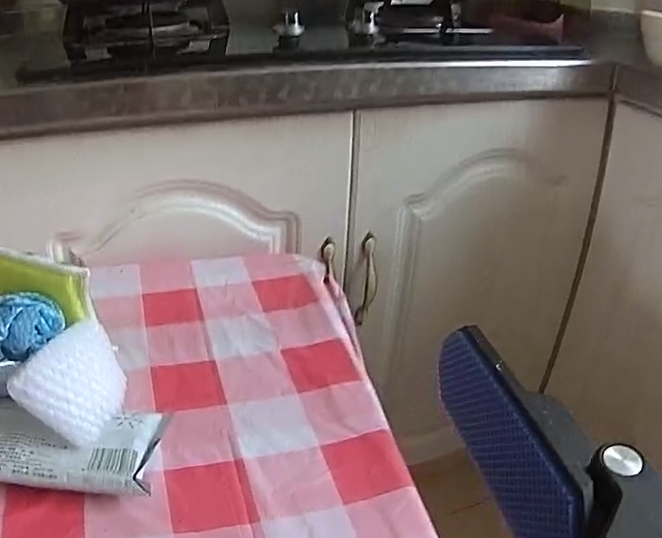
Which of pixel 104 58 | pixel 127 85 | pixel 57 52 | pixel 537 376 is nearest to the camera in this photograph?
pixel 127 85

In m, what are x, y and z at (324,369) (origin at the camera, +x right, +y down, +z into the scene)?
(-0.004, 0.084, 0.484)

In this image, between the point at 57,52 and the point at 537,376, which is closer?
the point at 57,52

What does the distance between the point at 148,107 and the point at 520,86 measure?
439 millimetres

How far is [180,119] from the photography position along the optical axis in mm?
565

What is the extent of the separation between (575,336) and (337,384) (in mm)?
601

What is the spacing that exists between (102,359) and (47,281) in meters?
0.072

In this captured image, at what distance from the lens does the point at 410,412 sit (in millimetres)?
916

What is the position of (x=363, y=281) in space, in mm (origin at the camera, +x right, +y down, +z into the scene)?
(42, 17, 745)

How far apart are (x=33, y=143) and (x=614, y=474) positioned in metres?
0.583

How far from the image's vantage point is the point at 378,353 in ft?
2.696

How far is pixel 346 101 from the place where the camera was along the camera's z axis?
0.612 m

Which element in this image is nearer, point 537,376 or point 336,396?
point 336,396

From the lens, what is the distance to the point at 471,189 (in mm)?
737

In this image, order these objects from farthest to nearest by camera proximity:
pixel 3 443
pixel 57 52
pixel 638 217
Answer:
pixel 638 217 > pixel 57 52 > pixel 3 443

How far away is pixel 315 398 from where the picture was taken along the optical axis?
1.487ft

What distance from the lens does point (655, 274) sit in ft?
2.389

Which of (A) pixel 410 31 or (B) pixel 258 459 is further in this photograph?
(A) pixel 410 31

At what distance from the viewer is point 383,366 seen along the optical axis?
83.8 cm

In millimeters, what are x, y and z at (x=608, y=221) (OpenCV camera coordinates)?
(421, -53, 805)

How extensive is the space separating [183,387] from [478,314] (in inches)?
20.66

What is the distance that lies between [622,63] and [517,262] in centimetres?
32.0

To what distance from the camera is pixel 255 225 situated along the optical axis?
0.657 meters
